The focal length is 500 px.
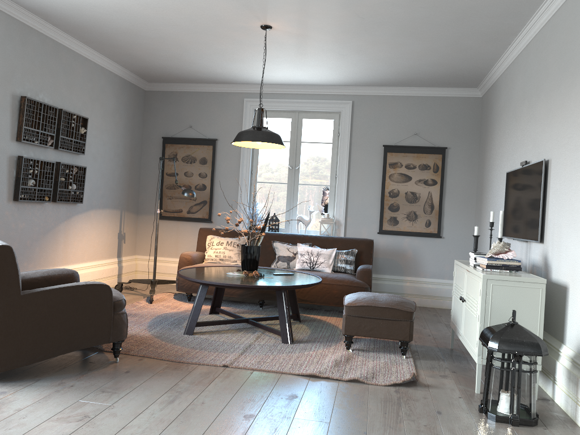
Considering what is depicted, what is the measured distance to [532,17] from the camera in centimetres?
397

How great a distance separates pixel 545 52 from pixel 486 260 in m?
1.73

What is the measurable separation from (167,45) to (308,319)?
3179 mm

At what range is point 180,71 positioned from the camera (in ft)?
20.3

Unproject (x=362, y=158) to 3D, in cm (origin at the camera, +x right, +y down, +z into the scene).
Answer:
(93, -71, 647)

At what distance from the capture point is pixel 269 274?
464 cm

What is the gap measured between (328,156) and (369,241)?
1363 mm

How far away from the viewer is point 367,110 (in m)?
6.46

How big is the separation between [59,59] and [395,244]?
172 inches

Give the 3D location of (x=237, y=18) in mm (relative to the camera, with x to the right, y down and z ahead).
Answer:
(-462, -1709, 4383)

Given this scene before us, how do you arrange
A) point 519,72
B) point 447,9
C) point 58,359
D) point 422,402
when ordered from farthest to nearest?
point 519,72 > point 447,9 > point 58,359 > point 422,402

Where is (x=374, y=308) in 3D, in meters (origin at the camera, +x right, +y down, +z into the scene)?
(0.65, 0.73, 3.85)

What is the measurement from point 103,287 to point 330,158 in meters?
3.97

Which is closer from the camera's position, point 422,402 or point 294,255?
point 422,402

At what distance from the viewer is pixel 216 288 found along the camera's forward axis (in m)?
4.91

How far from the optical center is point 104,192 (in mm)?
6096

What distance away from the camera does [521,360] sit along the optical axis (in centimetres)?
272

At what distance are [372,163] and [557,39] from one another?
303cm

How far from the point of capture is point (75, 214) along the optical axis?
5527 mm

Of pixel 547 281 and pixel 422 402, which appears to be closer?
pixel 422 402

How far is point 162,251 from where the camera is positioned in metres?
6.93

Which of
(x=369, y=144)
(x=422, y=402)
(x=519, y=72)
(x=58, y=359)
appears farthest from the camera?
(x=369, y=144)

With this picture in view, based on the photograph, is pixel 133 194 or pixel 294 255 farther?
pixel 133 194
